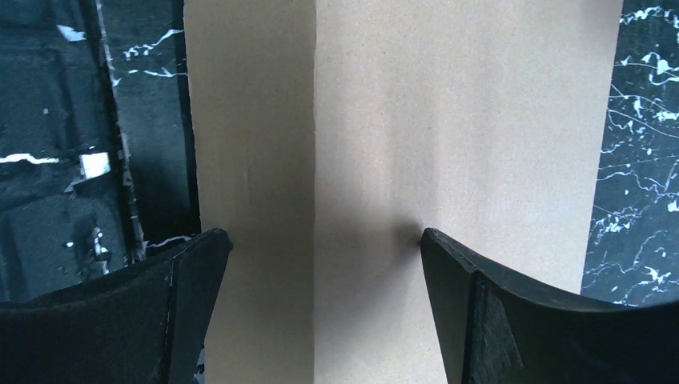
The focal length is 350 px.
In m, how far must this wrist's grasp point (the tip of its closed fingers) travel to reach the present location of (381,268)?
0.03

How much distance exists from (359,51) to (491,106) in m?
0.07

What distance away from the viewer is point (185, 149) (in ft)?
0.54

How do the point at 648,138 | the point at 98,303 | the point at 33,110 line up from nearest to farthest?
the point at 98,303
the point at 33,110
the point at 648,138

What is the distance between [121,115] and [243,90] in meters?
0.06

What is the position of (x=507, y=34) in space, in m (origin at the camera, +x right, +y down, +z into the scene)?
(0.078, -0.075, 0.161)

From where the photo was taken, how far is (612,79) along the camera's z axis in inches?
11.68

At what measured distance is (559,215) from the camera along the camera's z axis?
0.20 metres

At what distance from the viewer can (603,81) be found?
0.19 meters

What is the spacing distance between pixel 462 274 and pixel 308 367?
0.289 feet

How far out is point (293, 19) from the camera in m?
0.13

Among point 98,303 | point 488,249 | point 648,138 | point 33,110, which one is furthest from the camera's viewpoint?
point 648,138

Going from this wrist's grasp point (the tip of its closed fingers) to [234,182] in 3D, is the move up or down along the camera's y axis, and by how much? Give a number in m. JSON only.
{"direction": "up", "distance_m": 0.023}

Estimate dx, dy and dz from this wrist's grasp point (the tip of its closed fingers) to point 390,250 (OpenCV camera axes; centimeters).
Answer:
(3.0, 0.7, 0.5)

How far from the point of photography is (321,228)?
0.14m

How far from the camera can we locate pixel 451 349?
11.1 centimetres

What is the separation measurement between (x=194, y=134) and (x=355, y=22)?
0.08m

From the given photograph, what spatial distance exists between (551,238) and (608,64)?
0.10 metres

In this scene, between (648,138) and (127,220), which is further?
(648,138)

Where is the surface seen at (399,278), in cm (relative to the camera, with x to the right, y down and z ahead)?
(2.7, 3.8, 15.9)

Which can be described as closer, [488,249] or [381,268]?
[381,268]

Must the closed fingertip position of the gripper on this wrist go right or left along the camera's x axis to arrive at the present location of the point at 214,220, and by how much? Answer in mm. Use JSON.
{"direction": "left", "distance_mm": 47}

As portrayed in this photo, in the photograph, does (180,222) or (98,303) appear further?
(180,222)

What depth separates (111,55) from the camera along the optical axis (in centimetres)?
14.5

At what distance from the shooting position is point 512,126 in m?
0.17

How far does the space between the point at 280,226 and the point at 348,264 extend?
3.3cm

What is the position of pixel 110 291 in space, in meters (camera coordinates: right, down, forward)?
(-0.052, 0.022, 0.077)
